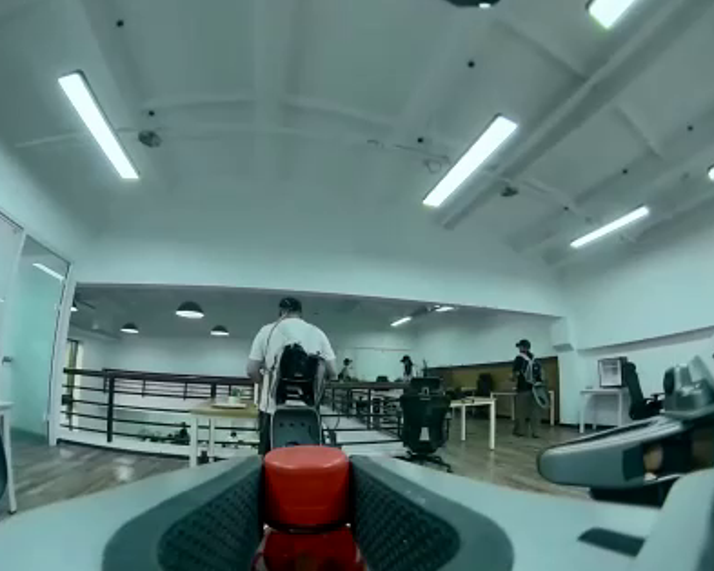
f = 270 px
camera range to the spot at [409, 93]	100.4 in
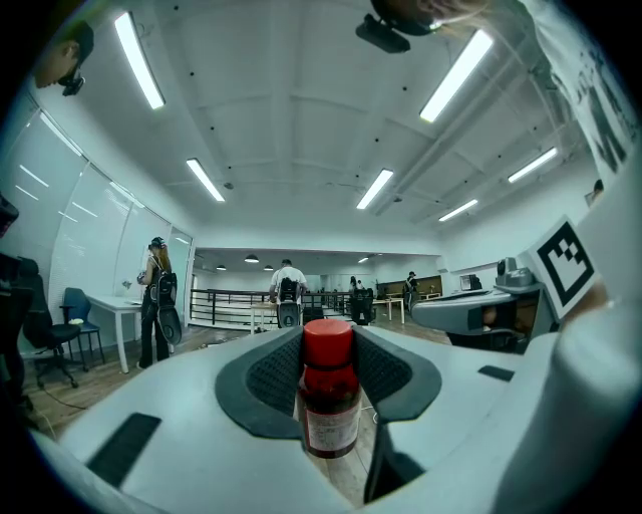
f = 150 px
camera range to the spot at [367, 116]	75.4 in
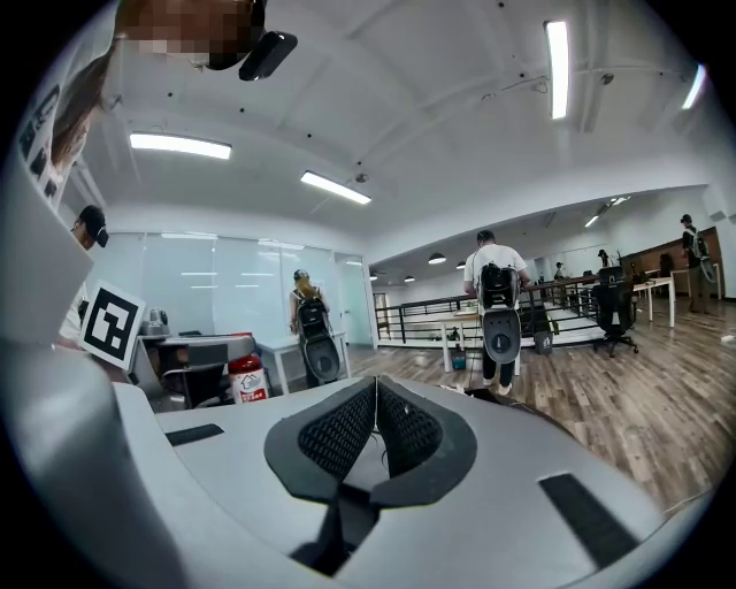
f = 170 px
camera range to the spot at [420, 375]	87.5 in
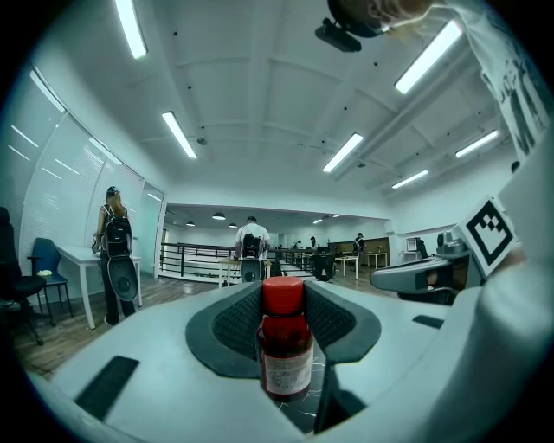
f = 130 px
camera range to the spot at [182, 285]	97.8 in
